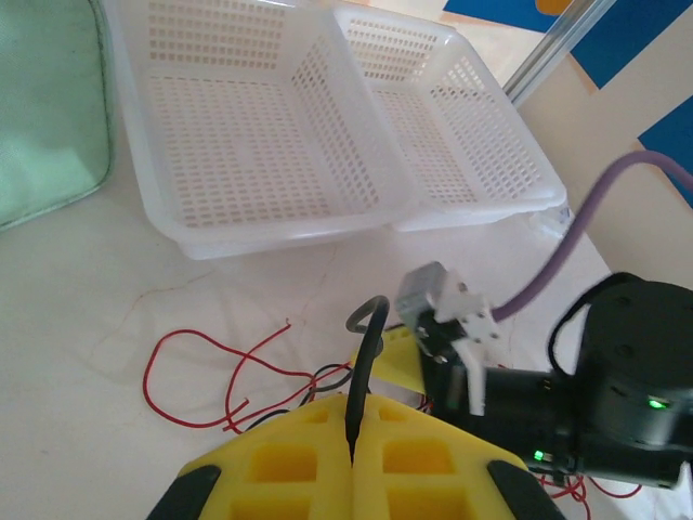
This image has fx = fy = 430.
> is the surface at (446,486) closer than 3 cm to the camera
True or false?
false
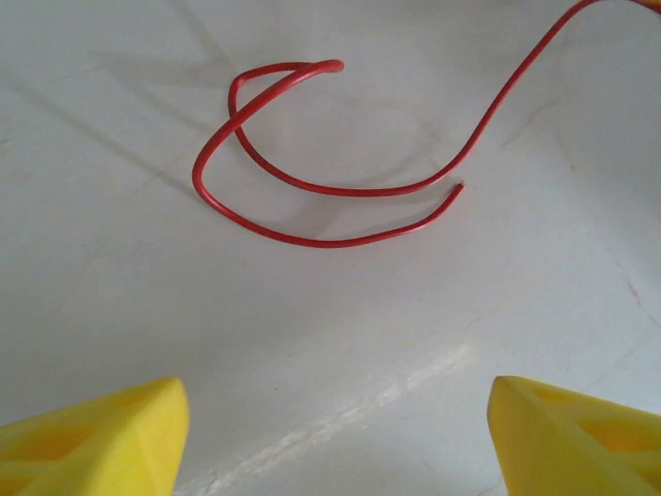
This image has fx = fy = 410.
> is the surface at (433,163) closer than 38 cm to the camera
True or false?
true
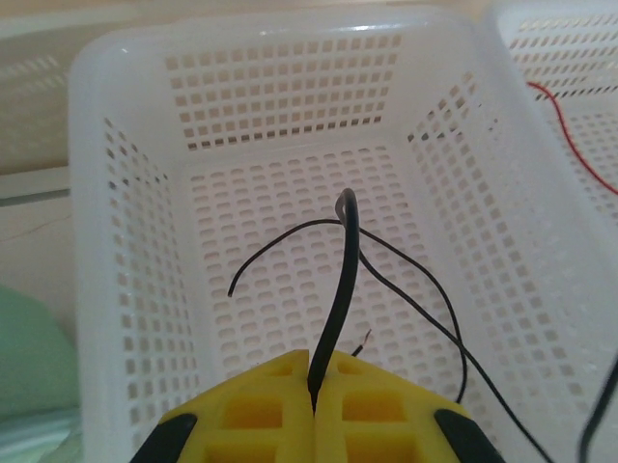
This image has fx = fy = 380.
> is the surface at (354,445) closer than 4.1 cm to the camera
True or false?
false
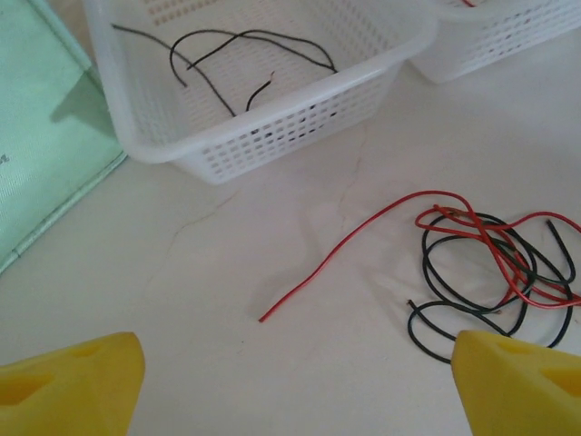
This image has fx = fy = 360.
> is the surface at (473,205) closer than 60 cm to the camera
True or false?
true
